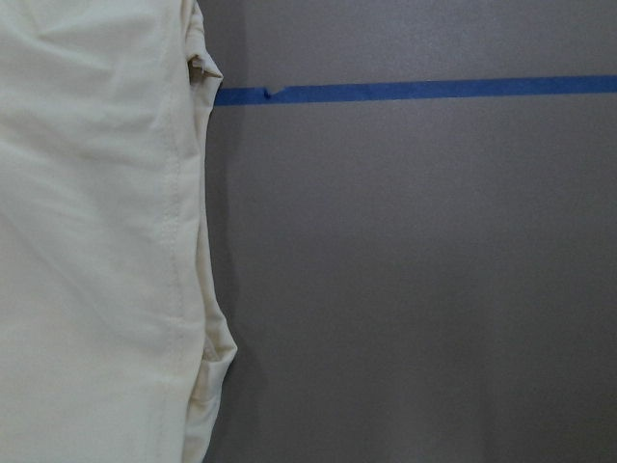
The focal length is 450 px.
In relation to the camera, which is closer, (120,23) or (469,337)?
(469,337)

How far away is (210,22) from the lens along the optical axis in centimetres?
25.7

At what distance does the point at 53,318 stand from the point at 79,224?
5.0cm

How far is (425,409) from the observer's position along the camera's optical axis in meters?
0.220

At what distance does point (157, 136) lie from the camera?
0.244 m

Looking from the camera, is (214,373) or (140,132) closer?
(214,373)

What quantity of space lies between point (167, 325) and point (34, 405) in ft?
0.256

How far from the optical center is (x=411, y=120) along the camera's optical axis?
0.244m

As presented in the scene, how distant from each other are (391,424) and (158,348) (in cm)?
12.2

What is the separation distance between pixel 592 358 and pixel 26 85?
33.6cm

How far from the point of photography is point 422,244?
23.3 centimetres

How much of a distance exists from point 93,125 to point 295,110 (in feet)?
0.369

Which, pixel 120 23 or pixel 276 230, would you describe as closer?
pixel 276 230

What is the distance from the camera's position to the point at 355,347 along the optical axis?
226mm

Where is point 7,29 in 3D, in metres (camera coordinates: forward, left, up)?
(0.260, 0.178, 0.118)

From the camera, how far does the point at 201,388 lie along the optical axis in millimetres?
222

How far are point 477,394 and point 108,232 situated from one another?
0.206 metres

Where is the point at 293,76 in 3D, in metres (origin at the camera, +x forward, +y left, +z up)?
(0.250, 0.009, 0.086)

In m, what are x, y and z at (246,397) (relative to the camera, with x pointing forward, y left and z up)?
(0.224, 0.032, -0.084)

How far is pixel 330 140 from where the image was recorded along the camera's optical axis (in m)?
0.244

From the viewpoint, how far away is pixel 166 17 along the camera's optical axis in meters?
0.256
